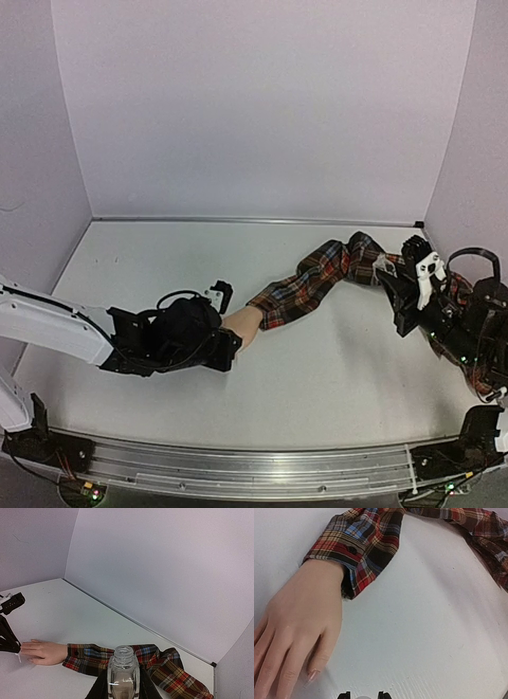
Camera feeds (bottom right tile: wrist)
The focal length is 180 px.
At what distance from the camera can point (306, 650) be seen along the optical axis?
0.156 m

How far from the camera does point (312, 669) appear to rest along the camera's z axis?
16.1cm

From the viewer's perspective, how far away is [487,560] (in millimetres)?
414

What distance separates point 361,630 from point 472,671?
0.199 metres

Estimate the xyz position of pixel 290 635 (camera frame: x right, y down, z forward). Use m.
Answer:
(-0.086, 0.030, 0.150)

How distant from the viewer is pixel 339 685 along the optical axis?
6.90 inches

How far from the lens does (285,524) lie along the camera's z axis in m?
0.244

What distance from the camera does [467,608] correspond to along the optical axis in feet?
1.018

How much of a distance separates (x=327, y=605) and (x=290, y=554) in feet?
0.373

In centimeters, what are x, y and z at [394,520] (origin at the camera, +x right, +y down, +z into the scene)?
(2.9, -16.0, 31.2)

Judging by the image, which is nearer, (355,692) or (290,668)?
(290,668)

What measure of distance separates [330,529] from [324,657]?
0.526 ft

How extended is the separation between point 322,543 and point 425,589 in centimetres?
17.8

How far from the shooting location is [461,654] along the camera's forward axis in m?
0.259

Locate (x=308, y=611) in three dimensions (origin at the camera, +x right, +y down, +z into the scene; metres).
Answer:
(-0.072, 0.007, 0.165)

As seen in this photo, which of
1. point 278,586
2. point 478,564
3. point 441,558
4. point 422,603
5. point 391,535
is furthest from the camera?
point 478,564

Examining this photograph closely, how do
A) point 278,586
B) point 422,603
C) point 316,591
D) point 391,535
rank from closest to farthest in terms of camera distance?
1. point 316,591
2. point 278,586
3. point 422,603
4. point 391,535

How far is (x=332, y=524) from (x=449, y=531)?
0.332 metres

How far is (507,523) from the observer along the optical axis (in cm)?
37.1

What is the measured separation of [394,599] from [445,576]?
5.31 inches

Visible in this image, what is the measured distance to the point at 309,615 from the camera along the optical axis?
0.538 ft

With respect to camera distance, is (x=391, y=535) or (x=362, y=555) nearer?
(x=362, y=555)

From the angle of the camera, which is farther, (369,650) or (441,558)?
(441,558)
